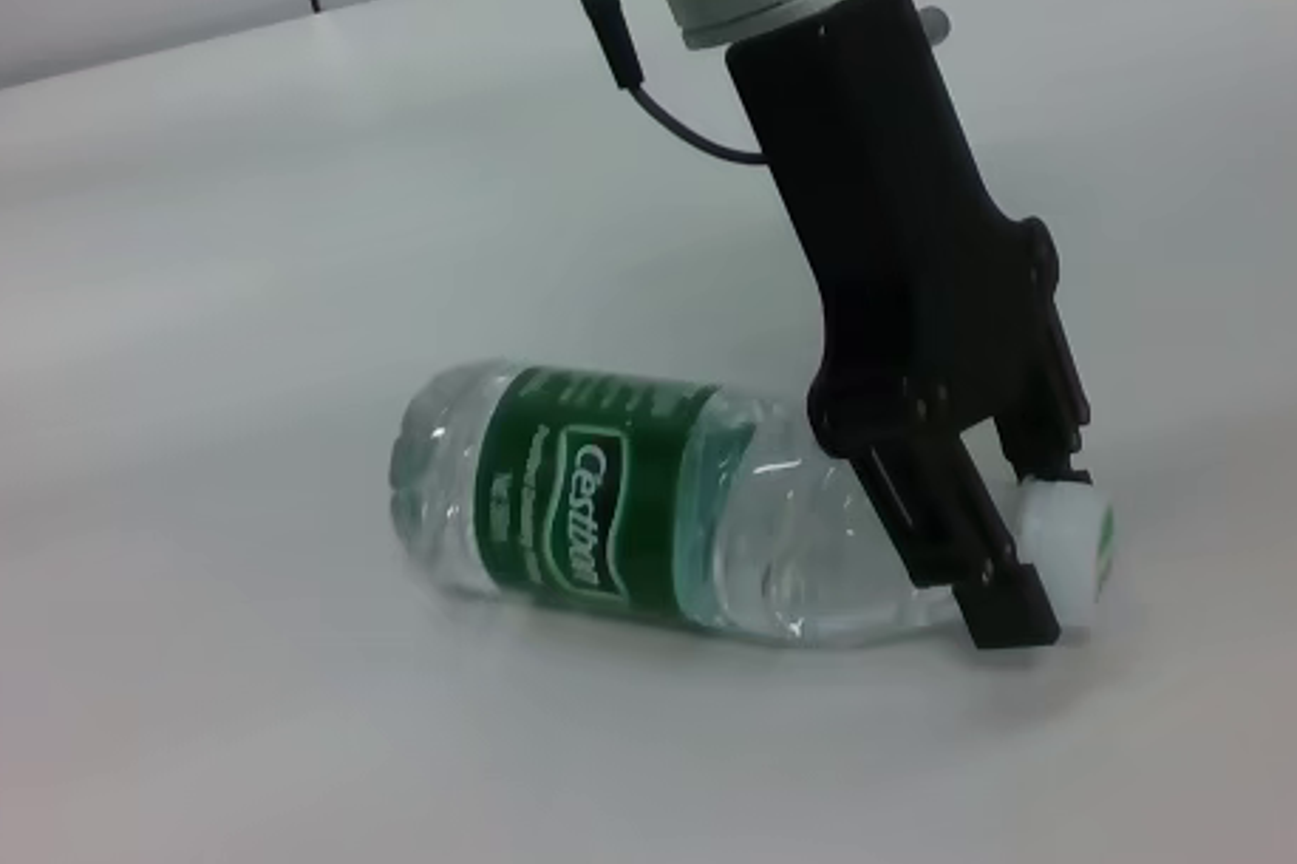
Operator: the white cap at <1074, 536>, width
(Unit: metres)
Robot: 0.021m.
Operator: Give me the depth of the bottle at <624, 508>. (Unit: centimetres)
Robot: 40.9cm.
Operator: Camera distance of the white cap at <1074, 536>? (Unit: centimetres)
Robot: 39.6cm.
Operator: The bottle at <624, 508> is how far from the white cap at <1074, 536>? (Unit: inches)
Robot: 4.1in.
